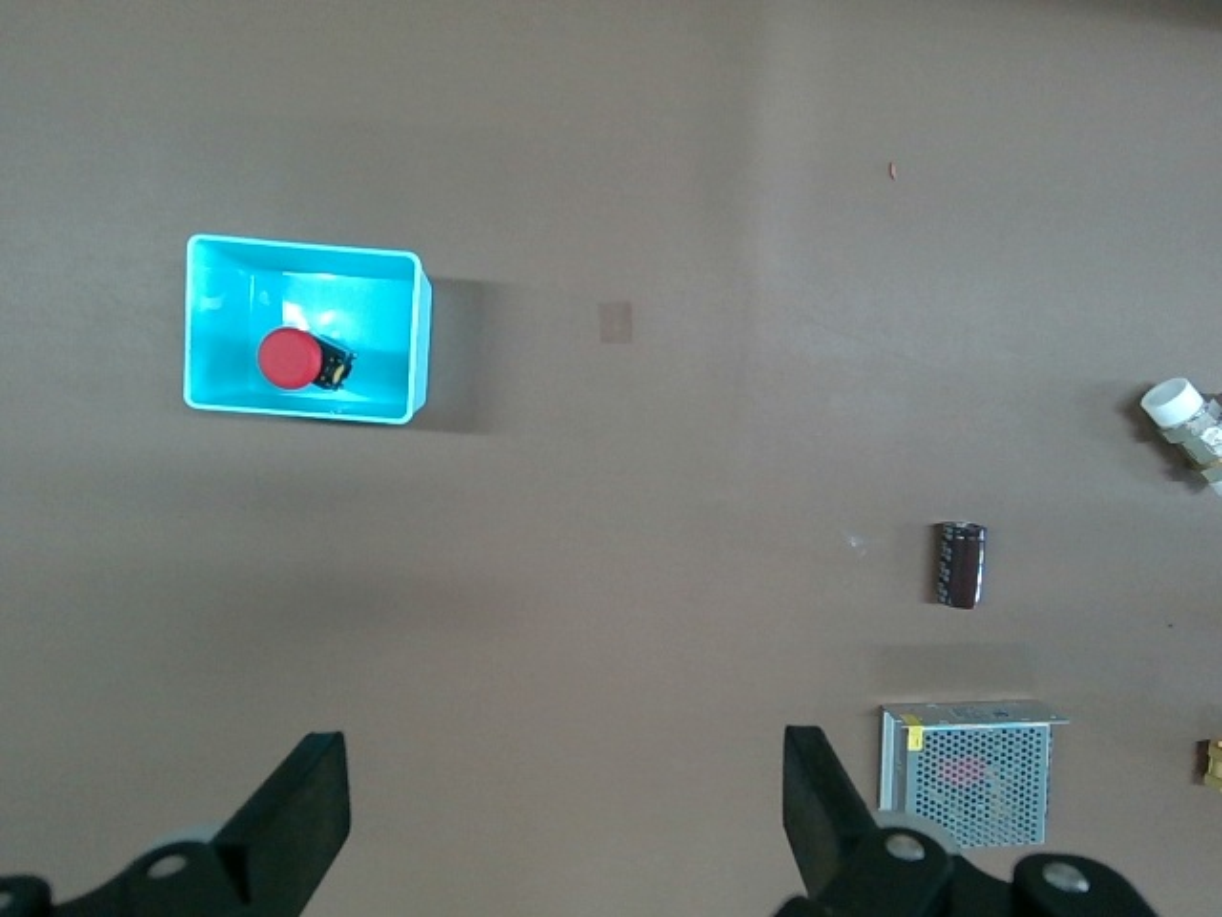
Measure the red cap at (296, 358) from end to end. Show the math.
Physical size ≈ 3.9 cm
Edge pixels: (258, 358), (321, 358)
Apparent size = 321 - 258 = 63 px
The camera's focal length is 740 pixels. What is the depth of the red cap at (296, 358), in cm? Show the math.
Distance from the camera = focal length × physical size / apparent size = 740 × 3.9 / 63 = 45.8 cm
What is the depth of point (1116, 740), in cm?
59.4
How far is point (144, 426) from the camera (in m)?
0.533
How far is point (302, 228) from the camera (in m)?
0.523
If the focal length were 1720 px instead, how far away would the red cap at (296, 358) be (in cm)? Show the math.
Distance from the camera = focal length × physical size / apparent size = 1720 × 3.9 / 63 = 106.5 cm
